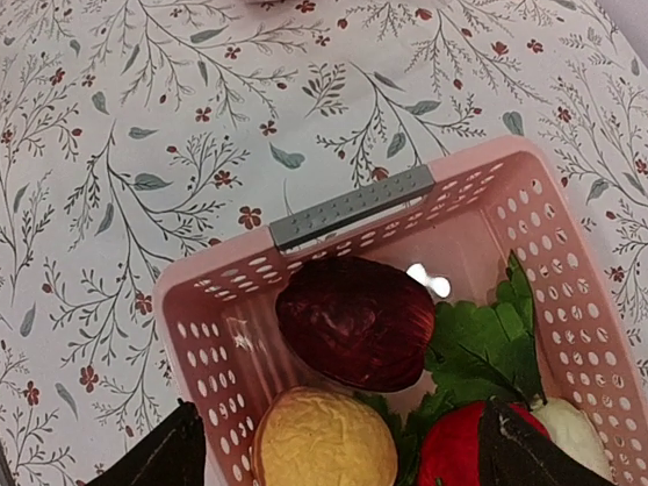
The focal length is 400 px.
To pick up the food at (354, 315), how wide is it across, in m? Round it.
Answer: Best guess: 0.08 m.
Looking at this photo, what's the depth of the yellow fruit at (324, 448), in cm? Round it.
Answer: Maybe 16 cm.
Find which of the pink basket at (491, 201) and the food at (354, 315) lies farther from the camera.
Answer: The pink basket is farther.
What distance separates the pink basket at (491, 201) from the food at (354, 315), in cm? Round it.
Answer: The distance is about 13 cm.
